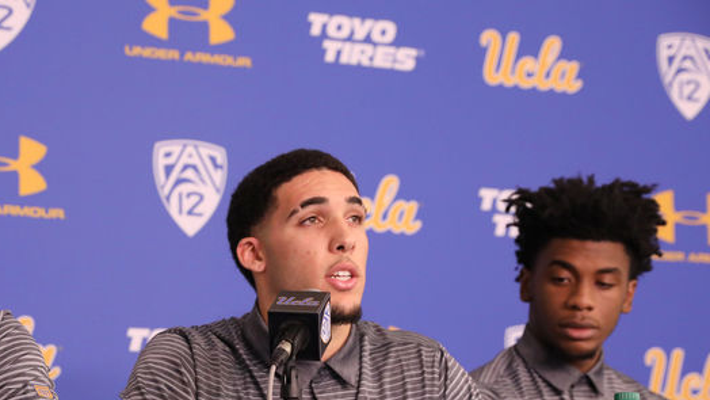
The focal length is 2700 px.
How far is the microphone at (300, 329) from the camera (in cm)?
314.5
